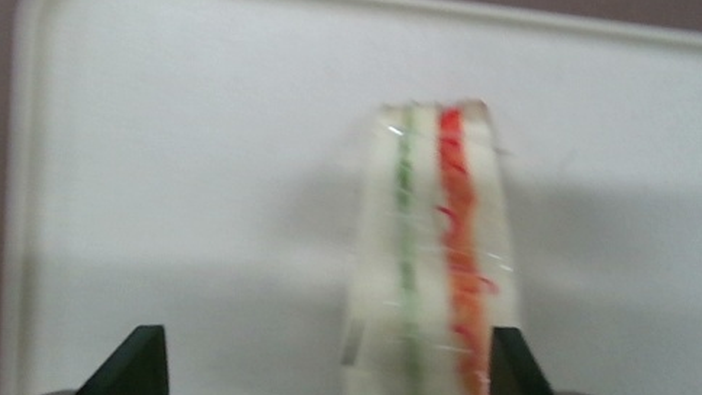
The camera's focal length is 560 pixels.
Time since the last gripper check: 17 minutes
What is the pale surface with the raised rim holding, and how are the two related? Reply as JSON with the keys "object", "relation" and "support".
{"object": "wrapped sandwich", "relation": "on", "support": "white tray"}
What distance along the pointing axis separates the jaws from the cream tray at column 184, row 134, in centimetres?
9.9
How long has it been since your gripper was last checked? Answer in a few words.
17 minutes
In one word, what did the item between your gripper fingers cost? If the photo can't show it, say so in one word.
Unknown
The cream tray at column 184, row 134 — how much sideways and how much up or down to line up, in centimetres? Use signs: + is right and up.
(-7.3, +4.6)
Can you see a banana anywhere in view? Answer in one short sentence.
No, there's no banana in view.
how far left or right do the fingers have to go to be in line with the sandwich at column 432, row 295
Answer in centimetres. Use signs: + is right.
+3.5
